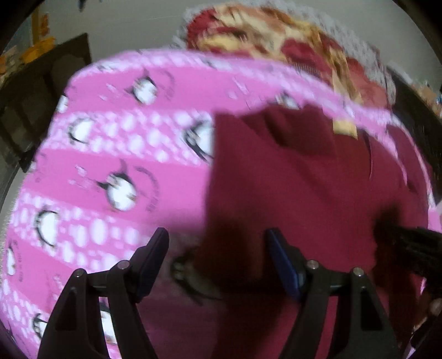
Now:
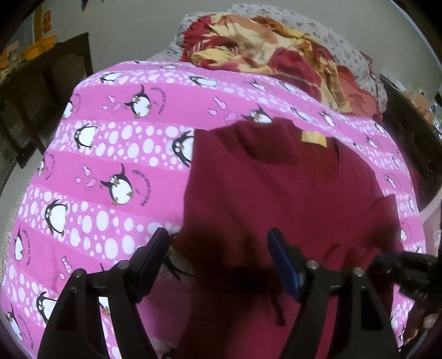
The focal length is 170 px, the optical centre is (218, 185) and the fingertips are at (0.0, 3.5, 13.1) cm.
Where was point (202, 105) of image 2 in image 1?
[220, 89]
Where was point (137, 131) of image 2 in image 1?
[141, 121]
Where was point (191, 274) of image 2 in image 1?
[216, 298]
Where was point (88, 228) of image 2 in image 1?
[83, 240]
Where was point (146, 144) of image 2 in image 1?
[153, 136]
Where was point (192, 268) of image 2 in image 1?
[218, 291]
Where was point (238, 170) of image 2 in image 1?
[273, 165]
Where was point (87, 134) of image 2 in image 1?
[83, 128]
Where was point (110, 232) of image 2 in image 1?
[108, 246]
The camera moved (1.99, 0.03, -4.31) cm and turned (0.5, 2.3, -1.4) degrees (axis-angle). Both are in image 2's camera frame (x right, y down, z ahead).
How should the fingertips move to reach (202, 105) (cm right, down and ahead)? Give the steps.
Match in image 1: (220, 89)
Lens distortion: too large to triangulate
Depth ≈ 22.7 cm
Right of the camera ≈ -2.2 cm
Down from the camera ≈ -11.5 cm
Offset = (right, down, depth) − fingertips = (-2.2, -11.5, 22.7) − (0.0, 3.5, 13.1) = (-2.2, -15.0, 9.6) cm
Between the fingers? no
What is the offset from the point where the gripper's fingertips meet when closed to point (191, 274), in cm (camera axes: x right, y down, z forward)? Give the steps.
Match in image 1: (216, 298)
Lens distortion: too large to triangulate
Depth ≈ 16.0 cm
Right of the camera ≈ -2.8 cm
Down from the camera ≈ 9.5 cm
Offset = (right, down, depth) − fingertips = (-2.8, 9.5, 16.0) − (0.0, 3.5, 13.1) = (-2.8, 6.0, 2.9) cm
Between the fingers? no
